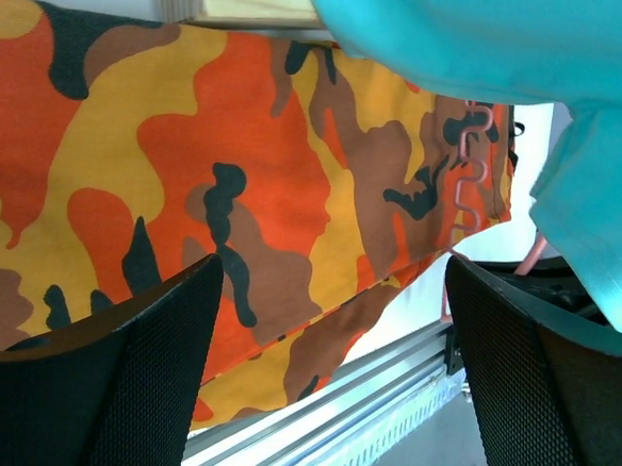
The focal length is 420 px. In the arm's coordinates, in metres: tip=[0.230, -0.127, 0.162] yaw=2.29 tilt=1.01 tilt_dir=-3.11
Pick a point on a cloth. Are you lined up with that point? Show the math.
Cloth: at (164, 146)
Going straight down, the gripper lands at: (175, 220)
Offset right in the picture ≈ -0.006 m
Offset up in the picture ≈ 0.041 m
Picture right, in the arm's axes = (cos(yaw), sin(yaw)) = (cos(2.29), sin(2.29)) = (-0.659, 0.752)
Picture up, in the arm's axes = (-sin(yaw), cos(yaw)) = (-0.752, -0.659)
Move = offset right · picture right + offset up · picture up = -0.006 · (-0.659, 0.752) + 0.041 · (-0.752, -0.659) = (-0.027, -0.032) m
Goal = tip + move = (0.230, -0.127) + (-0.027, -0.032) = (0.203, -0.159) m
Distance to move = √((-0.027)² + (-0.032)²) = 0.042 m
Lined up (within 0.02 m)? 0.042 ≥ 0.02, so no
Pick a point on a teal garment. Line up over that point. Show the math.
Teal garment: at (580, 30)
Going straight down, the gripper lands at: (175, 220)
Offset right in the picture ≈ 0.112 m
Offset up in the picture ≈ 0.092 m
Picture right, in the arm's axes = (cos(yaw), sin(yaw)) = (cos(2.29), sin(2.29)) = (-0.659, 0.752)
Picture up, in the arm's axes = (-sin(yaw), cos(yaw)) = (-0.752, -0.659)
Move = offset right · picture right + offset up · picture up = 0.112 · (-0.659, 0.752) + 0.092 · (-0.752, -0.659) = (-0.143, 0.024) m
Goal = tip + move = (0.230, -0.127) + (-0.143, 0.024) = (0.087, -0.103) m
Distance to move = √((-0.143)² + 0.024²) = 0.145 m
Lined up before moving (within 0.02 m)? 0.145 ≥ 0.02, so no
